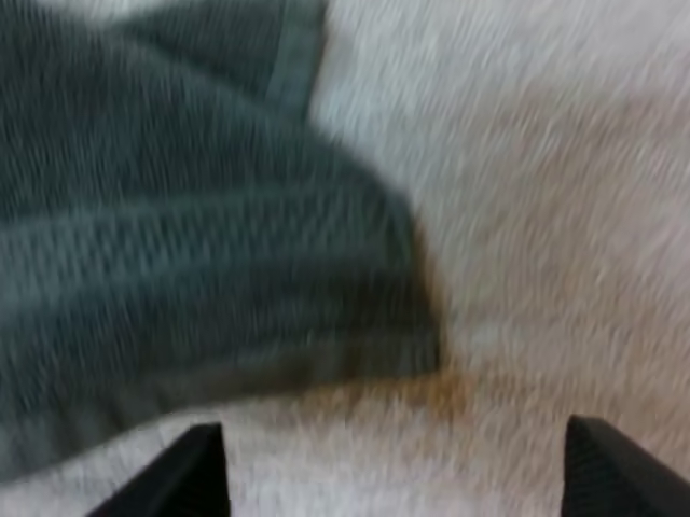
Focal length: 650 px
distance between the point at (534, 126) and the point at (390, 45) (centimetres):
5.5
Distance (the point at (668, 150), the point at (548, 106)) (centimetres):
4.2
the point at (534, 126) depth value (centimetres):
21.8
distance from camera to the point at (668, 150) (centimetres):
21.6
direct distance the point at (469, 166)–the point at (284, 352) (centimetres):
9.8
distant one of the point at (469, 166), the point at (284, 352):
point at (469, 166)
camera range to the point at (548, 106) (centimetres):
21.6
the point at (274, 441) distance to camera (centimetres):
22.1
